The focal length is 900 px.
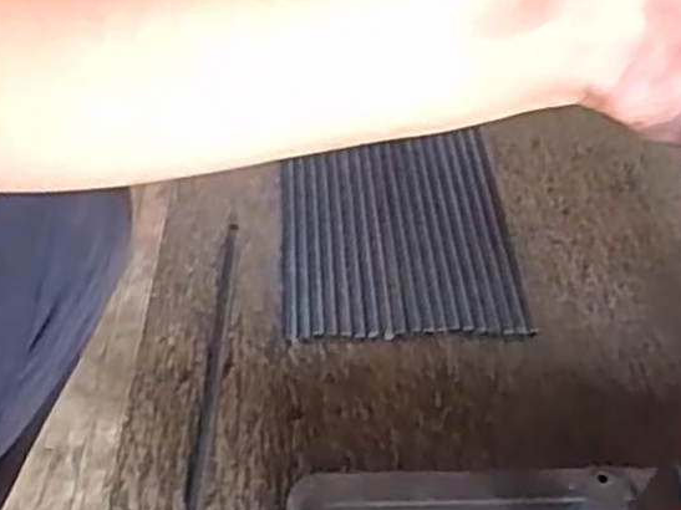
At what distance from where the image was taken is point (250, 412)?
0.75m

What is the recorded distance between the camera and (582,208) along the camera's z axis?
931 mm

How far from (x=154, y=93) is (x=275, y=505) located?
0.49 meters

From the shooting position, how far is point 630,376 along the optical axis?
2.580 feet

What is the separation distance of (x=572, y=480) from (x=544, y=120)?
0.50 m

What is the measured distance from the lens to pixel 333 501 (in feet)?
2.02

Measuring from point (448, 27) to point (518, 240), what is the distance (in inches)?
25.94

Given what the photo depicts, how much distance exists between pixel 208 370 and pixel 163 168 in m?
0.50

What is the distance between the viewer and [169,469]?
702mm

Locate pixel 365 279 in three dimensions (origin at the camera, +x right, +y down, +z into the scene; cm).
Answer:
(2.3, 2.2, 83.5)

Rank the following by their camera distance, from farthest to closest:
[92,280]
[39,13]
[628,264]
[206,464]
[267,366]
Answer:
[628,264] → [267,366] → [206,464] → [92,280] → [39,13]

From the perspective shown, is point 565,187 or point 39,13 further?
point 565,187

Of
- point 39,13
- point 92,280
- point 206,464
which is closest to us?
point 39,13

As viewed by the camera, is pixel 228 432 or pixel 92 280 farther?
pixel 228 432

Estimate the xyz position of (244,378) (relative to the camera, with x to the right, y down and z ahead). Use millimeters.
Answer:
(-81, 105, 769)

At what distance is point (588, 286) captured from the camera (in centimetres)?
85.9

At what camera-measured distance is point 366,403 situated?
0.76 m

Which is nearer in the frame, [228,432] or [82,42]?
[82,42]

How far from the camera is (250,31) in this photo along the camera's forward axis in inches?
9.85

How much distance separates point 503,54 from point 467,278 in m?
0.60

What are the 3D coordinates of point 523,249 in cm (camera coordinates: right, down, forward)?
(18.0, -0.5, 88.4)

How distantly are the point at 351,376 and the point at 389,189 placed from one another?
218mm

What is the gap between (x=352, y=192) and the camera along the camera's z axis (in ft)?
2.96
